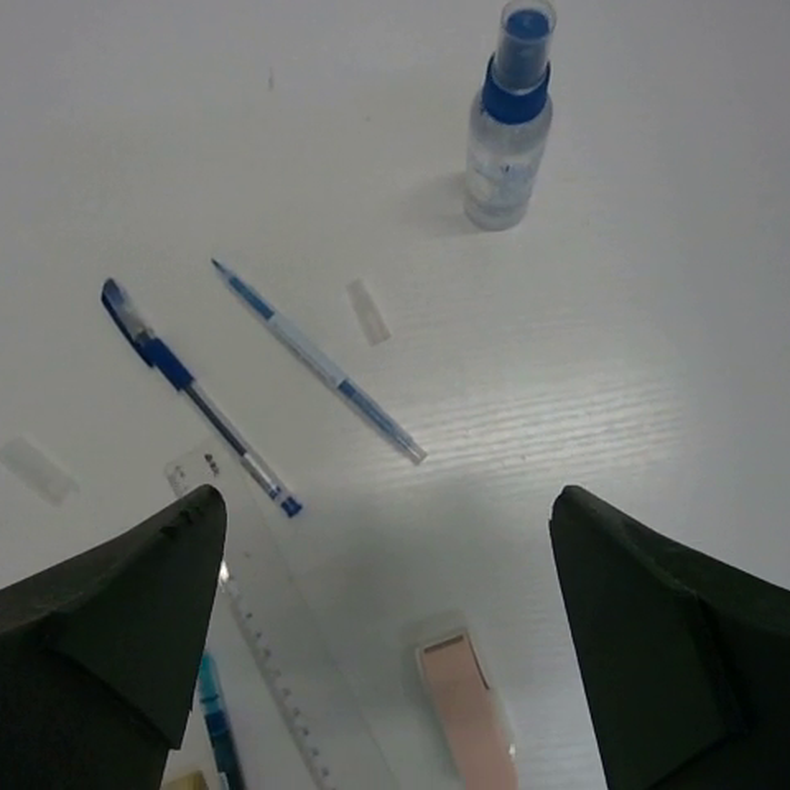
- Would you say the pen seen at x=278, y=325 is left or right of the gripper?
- Easy: left.
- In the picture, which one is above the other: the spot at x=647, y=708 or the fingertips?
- The fingertips appear above the spot at x=647, y=708 in the picture.
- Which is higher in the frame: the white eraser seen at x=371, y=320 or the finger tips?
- In the frame, the white eraser seen at x=371, y=320 appears higher than the finger tips.
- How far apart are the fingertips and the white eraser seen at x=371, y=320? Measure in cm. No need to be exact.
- About 18 centimeters.
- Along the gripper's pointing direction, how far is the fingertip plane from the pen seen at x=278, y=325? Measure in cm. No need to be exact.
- 16 centimeters forward.
